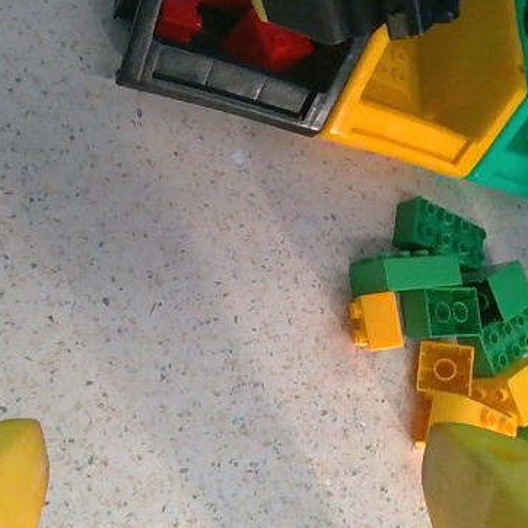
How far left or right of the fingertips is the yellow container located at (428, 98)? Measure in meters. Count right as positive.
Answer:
0.139
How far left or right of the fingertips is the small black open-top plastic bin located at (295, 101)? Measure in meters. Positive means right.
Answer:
0.033
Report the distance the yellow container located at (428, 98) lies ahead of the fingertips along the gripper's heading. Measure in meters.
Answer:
0.349
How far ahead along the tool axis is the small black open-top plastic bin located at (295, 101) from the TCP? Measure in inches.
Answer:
9.8
